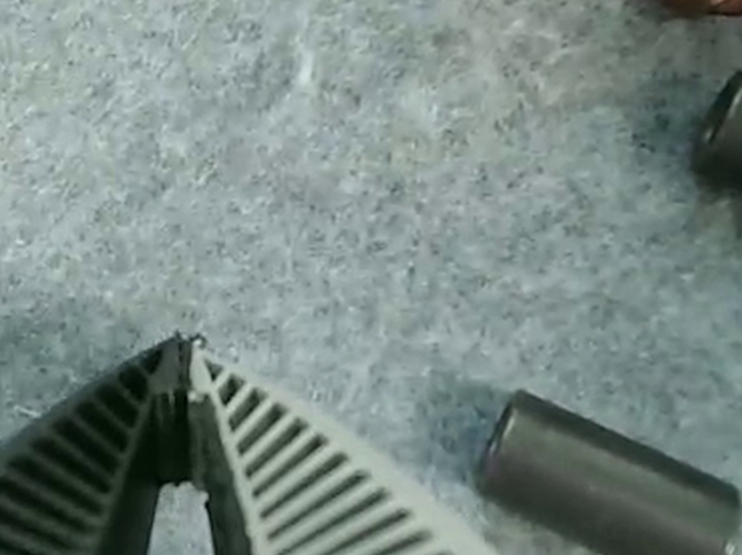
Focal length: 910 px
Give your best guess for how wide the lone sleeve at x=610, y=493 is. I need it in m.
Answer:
Around 0.017 m
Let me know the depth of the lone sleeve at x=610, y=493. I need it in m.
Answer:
Around 0.132 m
